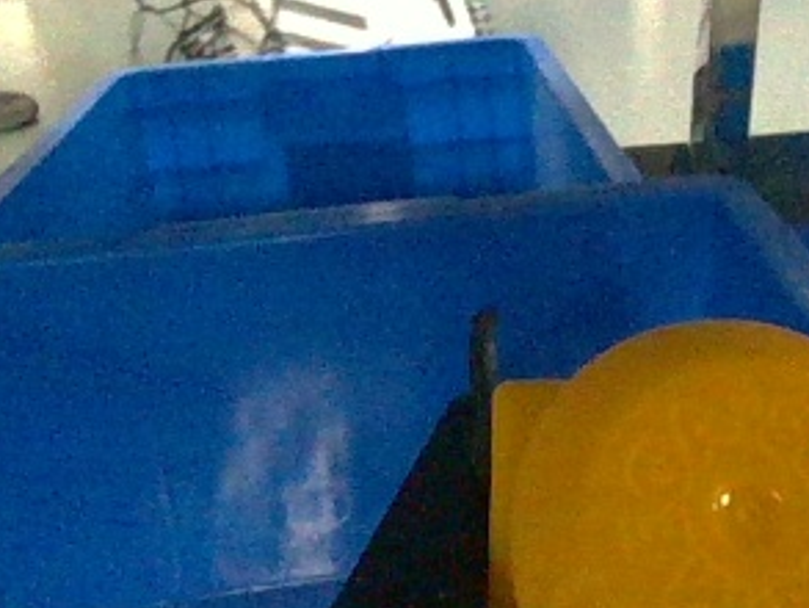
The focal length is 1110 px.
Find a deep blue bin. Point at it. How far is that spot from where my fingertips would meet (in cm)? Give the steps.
Where the fingertips would meet: pixel (655, 431), depth ≈ 10.0 cm
Deep blue bin: pixel (183, 142), depth ≈ 84.8 cm
Ahead = object depth - fingertip depth = 84.8 - 10.0 = 74.8 cm
Right of the fingertips ≈ -29.6 cm
Down from the fingertips ≈ -5.2 cm
Straight-line distance = √(ahead² + right² + down²) = √(74.8² + (-29.6)² + (-5.2)²) = 80.6 cm
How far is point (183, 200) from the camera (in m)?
0.86
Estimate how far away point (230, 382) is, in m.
0.45
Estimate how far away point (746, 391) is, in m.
0.07
